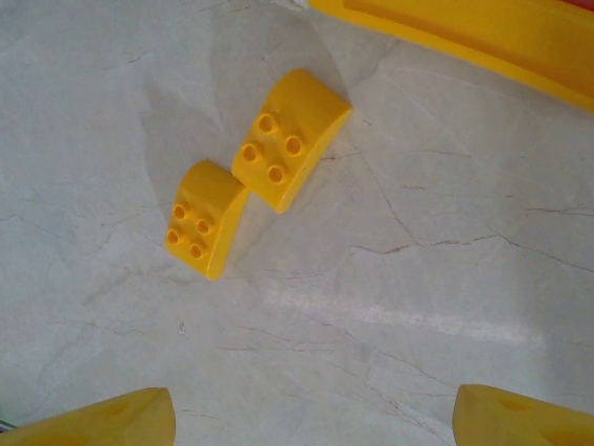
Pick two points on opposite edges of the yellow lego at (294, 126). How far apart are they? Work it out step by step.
Real size: about 5.8 cm
Edges: (253, 189), (323, 83)
Size in the image = sqrt((323 - 253)^2 + (189 - 83)^2) = 127 px
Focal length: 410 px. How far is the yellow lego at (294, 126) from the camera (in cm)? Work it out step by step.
Depth = focal length * real size / size in the image = 410 * 5.8 / 127 = 18.7 cm
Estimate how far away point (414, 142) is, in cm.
18.1
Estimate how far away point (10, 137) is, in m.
0.29
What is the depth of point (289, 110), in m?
0.18
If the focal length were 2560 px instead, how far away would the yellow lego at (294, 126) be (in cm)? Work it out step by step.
Depth = focal length * real size / size in the image = 2560 * 5.8 / 127 = 116.9 cm
